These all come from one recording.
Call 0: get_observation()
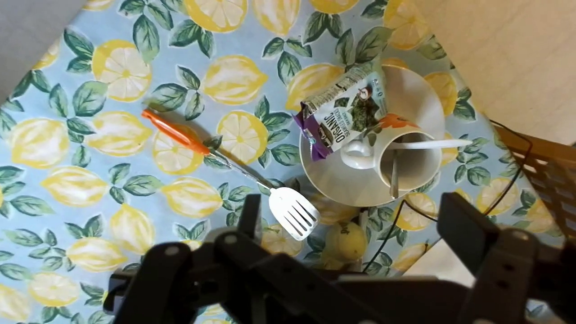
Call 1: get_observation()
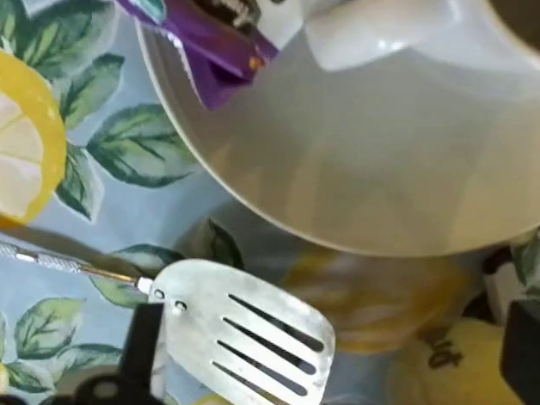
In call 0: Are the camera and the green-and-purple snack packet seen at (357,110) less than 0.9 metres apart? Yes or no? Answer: yes
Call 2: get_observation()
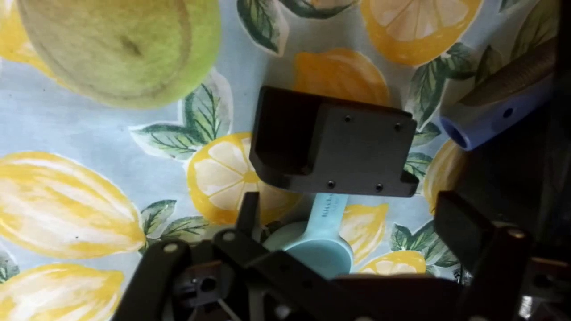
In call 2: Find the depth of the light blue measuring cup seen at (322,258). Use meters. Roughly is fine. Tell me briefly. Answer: About 0.23 metres.
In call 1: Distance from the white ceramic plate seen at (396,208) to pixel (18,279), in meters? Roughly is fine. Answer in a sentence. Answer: My estimate is 0.17 metres.
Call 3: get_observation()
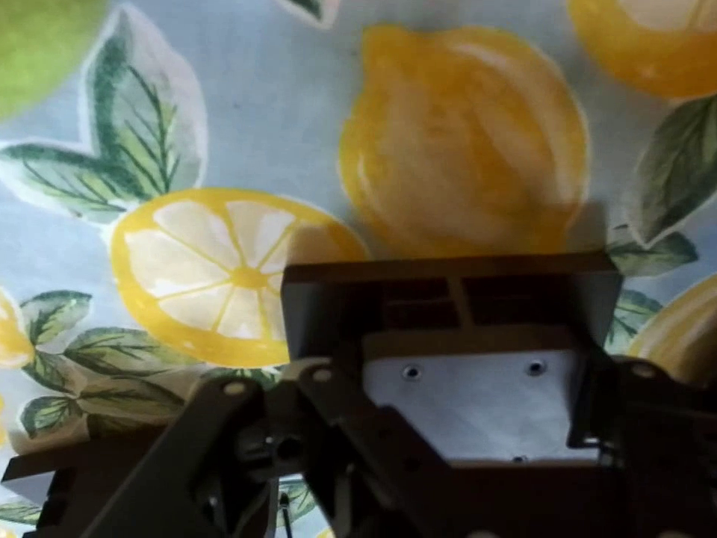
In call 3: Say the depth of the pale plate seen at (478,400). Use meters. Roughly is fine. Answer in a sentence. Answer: That's 0.15 metres.
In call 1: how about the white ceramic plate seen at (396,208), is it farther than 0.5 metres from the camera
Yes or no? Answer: no
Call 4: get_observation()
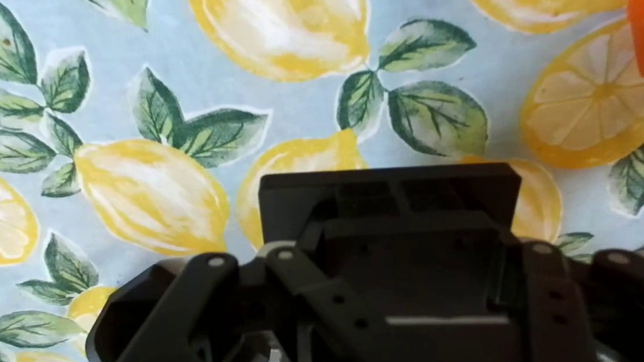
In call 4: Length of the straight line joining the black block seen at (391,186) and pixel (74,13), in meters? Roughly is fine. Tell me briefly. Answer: About 0.15 metres.
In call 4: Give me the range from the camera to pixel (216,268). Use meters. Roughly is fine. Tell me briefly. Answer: 0.11 metres from the camera.
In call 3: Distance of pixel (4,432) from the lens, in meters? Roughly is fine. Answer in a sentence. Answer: It's 0.22 metres away.
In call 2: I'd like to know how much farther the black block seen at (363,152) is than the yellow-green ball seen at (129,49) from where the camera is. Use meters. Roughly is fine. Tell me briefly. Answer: Roughly 0.07 metres farther from the camera.
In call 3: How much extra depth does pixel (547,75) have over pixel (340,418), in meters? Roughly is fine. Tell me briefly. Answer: Around 0.03 metres, I think.
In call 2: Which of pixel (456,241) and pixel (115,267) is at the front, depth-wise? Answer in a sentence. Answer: It looks like pixel (456,241) is nearer.
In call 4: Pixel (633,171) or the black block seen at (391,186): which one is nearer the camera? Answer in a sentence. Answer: It's the black block seen at (391,186).
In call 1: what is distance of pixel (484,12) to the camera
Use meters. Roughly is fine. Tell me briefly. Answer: Looks like 0.17 metres.
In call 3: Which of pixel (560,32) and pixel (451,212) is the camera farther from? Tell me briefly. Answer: Pixel (451,212).
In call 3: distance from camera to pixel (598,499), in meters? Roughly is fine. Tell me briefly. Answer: 0.09 metres from the camera.
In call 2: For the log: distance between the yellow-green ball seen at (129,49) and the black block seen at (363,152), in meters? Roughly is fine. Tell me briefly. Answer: Just about 0.12 metres.
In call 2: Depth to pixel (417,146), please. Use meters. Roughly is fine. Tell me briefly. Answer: Roughly 0.24 metres.
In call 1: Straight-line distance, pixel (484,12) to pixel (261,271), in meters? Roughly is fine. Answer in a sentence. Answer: It's about 0.16 metres.
